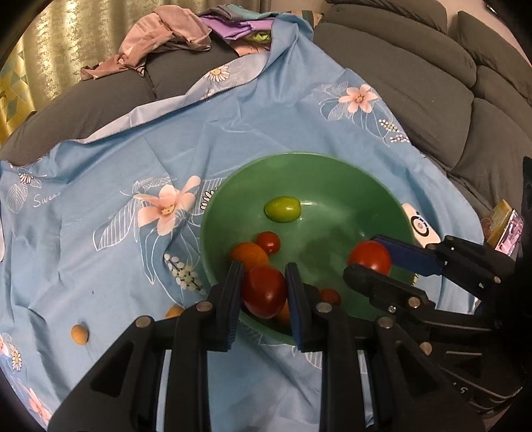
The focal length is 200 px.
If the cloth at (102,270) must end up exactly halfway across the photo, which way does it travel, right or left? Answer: right
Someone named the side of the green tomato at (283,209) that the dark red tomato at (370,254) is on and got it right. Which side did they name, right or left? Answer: right
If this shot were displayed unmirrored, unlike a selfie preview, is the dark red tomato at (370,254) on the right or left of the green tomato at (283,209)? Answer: right
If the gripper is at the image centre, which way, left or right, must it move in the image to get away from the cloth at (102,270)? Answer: right
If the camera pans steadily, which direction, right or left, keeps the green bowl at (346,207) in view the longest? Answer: right
